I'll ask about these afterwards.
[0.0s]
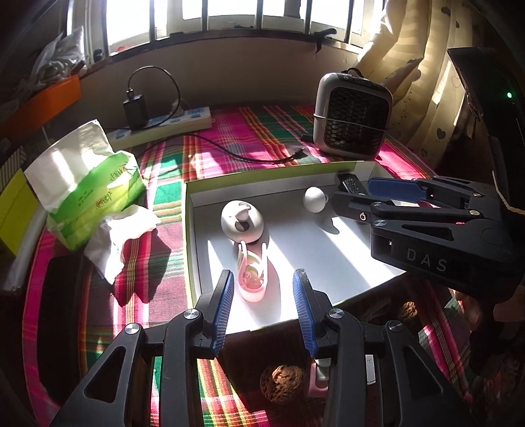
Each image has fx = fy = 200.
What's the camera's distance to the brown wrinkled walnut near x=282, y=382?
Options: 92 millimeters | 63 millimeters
92 millimeters

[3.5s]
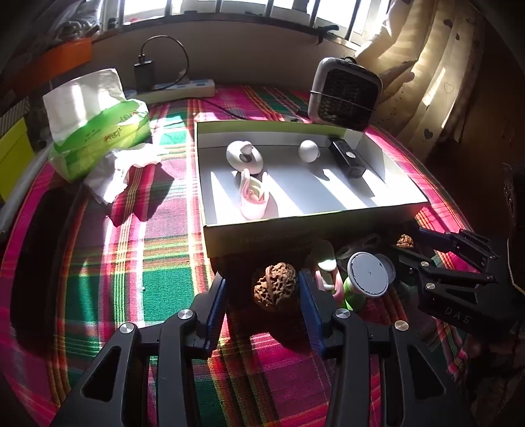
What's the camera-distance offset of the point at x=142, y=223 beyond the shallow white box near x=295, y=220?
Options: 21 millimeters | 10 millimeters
21 millimeters

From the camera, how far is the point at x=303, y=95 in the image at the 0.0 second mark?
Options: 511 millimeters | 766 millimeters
511 millimeters

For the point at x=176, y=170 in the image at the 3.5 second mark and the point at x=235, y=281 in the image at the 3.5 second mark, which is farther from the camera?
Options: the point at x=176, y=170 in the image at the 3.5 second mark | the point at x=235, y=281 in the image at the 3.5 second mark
the point at x=176, y=170 in the image at the 3.5 second mark

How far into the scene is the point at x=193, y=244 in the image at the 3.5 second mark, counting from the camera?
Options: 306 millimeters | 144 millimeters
144 millimeters

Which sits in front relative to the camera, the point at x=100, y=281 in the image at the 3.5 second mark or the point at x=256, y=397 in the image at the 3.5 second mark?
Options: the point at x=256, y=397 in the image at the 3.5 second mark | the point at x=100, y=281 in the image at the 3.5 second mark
the point at x=256, y=397 in the image at the 3.5 second mark

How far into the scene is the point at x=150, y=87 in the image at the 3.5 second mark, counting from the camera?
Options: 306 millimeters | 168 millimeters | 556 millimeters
306 millimeters

